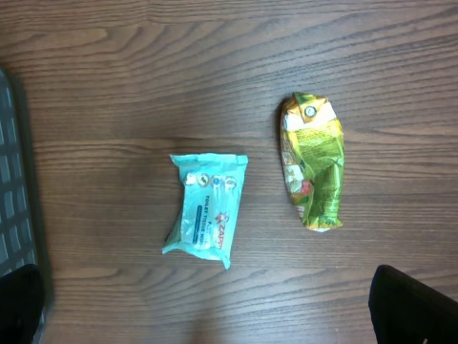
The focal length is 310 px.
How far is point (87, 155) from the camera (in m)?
0.372
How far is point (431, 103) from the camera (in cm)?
32.7
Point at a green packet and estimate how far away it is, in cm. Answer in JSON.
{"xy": [311, 129], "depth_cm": 29.2}
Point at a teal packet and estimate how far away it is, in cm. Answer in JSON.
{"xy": [212, 172], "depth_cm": 34.0}
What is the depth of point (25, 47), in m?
0.356
